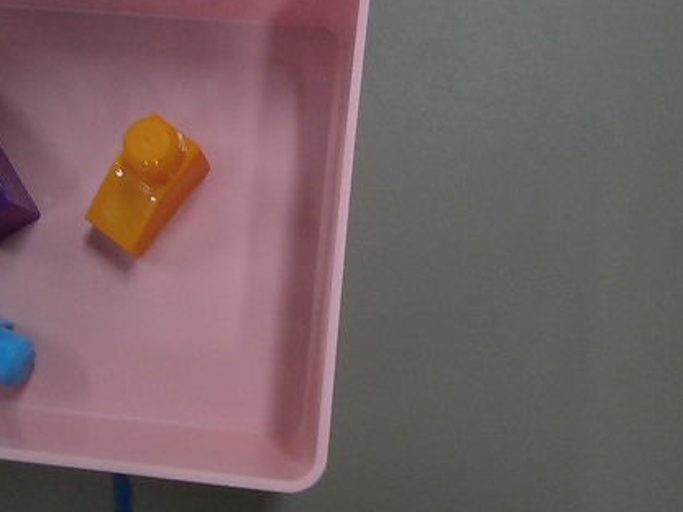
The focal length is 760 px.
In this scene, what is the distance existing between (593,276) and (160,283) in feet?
0.740

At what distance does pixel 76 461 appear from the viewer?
0.286 meters

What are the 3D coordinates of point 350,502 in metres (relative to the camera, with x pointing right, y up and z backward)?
(0.005, -0.126, -0.385)

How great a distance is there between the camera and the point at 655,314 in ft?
1.328

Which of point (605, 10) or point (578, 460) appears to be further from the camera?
point (605, 10)

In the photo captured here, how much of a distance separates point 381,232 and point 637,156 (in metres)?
0.140

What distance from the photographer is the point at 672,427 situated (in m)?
0.398

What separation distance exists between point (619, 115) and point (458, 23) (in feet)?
0.321

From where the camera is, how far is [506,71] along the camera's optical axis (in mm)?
418

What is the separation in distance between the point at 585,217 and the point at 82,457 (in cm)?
27.6

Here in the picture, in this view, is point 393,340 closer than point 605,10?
Yes

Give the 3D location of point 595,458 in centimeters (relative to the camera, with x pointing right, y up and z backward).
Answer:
(12.8, -10.3, -39.4)

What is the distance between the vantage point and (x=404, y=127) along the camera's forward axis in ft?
1.351

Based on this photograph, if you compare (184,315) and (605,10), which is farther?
(605,10)

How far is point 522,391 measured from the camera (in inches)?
15.62

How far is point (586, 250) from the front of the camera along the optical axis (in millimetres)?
407

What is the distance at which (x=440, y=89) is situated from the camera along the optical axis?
0.415 meters

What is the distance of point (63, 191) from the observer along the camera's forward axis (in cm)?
39.9

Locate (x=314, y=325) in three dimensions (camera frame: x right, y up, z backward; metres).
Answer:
(-0.014, -0.036, -0.390)

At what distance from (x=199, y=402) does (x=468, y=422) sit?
13.9cm

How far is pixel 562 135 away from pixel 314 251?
0.145m
